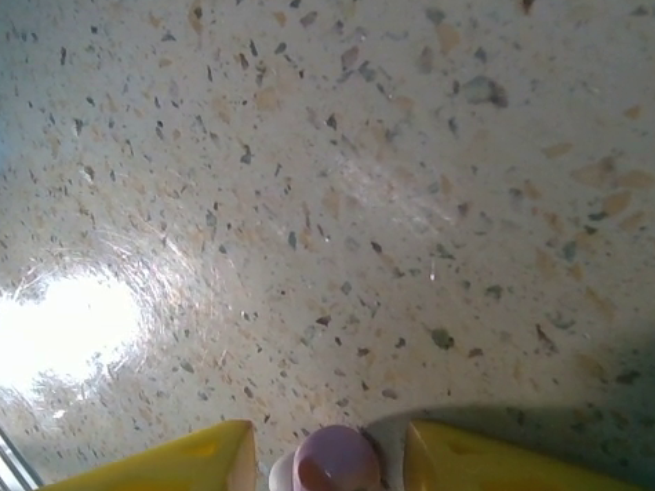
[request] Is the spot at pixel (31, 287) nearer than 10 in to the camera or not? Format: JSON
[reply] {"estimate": true}
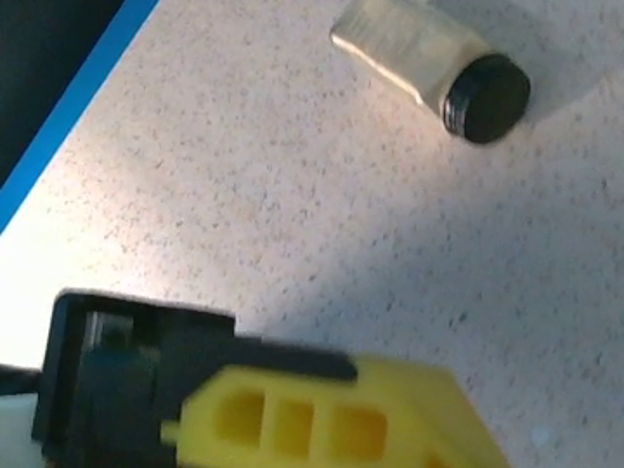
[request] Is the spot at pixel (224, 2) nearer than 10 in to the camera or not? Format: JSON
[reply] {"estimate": false}
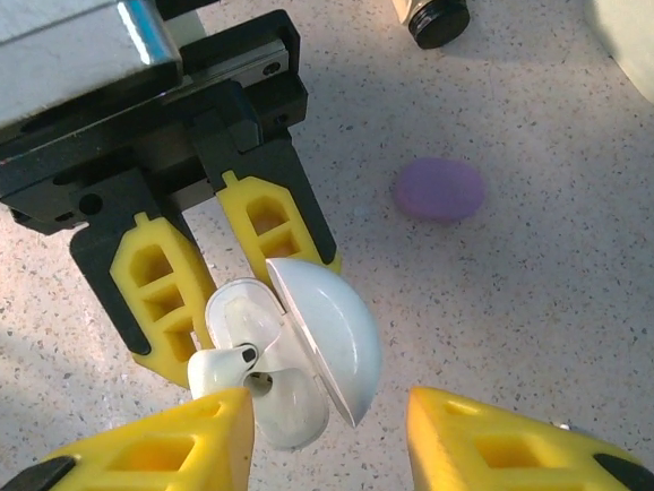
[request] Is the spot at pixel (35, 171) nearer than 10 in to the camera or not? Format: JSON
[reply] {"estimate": true}
